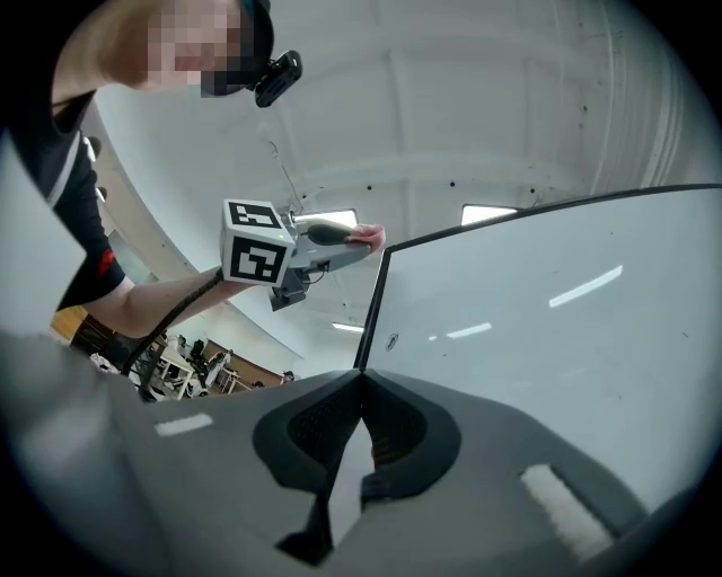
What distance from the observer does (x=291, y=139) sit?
5.559 feet

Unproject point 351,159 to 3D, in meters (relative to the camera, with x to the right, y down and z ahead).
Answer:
(-0.147, -1.603, 1.815)

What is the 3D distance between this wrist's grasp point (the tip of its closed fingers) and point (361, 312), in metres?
4.07

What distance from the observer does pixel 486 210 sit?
1.12 meters

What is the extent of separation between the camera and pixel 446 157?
5.015 ft

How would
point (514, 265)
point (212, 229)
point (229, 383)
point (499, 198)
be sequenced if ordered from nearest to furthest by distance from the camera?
point (514, 265)
point (499, 198)
point (212, 229)
point (229, 383)

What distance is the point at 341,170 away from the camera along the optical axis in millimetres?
1946

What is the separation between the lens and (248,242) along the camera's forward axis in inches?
5.36

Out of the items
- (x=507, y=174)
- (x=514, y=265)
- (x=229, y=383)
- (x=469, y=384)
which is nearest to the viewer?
(x=469, y=384)

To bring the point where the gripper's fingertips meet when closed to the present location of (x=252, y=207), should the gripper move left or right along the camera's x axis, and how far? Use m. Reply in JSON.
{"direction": "left", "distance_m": 0.116}

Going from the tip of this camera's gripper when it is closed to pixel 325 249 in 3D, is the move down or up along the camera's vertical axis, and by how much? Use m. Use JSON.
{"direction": "up", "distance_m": 0.104}

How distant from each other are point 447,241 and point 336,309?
4.14 metres

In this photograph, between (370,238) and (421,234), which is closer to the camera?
(370,238)

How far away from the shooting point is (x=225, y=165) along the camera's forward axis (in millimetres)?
2002

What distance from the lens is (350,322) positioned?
445.9 centimetres

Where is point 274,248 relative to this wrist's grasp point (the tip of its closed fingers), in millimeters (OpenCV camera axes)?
(-78, -92, 45)

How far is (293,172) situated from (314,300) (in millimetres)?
2983

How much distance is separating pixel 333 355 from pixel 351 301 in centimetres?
171.0

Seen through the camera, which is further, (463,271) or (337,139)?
(337,139)

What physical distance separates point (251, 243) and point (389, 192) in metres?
2.30

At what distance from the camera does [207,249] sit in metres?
2.12

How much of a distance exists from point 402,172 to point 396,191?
242mm

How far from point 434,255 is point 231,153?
11.274 feet

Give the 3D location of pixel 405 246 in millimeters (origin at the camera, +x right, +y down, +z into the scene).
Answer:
(90, -91, 353)

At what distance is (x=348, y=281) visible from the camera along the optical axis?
11.157ft

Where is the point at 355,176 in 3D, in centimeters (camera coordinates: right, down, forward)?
(-9.5, -145.4, 197.0)

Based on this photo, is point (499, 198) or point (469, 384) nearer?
point (469, 384)
